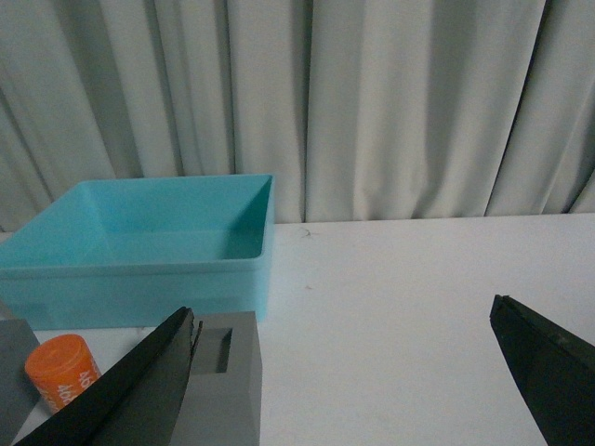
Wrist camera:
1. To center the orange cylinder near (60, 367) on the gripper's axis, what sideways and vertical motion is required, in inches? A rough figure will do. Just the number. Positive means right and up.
-8, -7
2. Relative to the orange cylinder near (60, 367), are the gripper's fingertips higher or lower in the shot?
higher
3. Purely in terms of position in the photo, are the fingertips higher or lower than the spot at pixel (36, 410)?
higher
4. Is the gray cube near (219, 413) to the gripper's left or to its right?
left
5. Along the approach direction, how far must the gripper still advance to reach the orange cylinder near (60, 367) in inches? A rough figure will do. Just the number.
5
